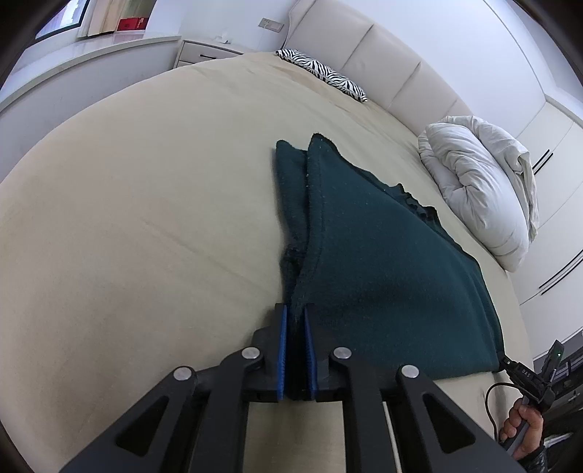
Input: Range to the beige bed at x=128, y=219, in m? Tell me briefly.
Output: About 0.105 m.
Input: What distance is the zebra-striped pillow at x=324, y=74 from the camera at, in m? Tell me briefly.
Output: Estimated at 0.970 m.
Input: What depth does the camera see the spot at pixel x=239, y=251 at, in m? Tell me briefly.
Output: Looks like 0.133 m.
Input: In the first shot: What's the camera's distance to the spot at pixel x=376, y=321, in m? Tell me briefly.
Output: Looks like 0.149 m.
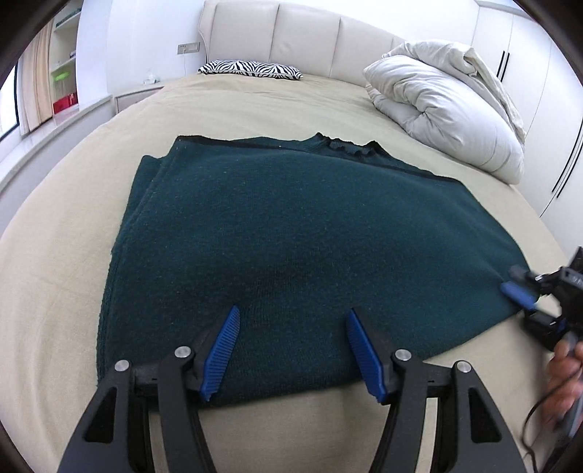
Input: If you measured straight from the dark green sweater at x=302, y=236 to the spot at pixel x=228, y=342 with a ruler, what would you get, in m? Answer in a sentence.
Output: That's roughly 0.077 m.
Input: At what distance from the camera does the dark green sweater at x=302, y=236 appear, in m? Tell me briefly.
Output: 0.139 m from the camera.
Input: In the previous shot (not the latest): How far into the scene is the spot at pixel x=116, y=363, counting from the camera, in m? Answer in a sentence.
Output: The depth is 0.067 m.
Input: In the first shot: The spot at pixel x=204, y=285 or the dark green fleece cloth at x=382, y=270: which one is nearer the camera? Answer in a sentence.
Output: The spot at pixel x=204, y=285 is the nearer one.
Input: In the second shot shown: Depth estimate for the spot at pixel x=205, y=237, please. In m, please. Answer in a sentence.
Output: I'd say 0.127 m.
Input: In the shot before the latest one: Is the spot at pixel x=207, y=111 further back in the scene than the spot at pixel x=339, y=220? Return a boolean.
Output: True
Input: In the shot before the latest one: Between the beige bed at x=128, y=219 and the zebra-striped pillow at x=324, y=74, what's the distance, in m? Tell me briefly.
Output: Around 1.339 m, point to point.
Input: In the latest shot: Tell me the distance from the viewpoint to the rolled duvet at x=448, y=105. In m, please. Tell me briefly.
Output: About 0.385 m from the camera.
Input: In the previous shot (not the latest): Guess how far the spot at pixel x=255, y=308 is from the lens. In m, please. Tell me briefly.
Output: Estimated at 0.119 m.
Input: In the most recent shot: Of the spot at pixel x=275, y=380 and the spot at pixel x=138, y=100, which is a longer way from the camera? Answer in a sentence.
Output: My answer is the spot at pixel x=138, y=100.
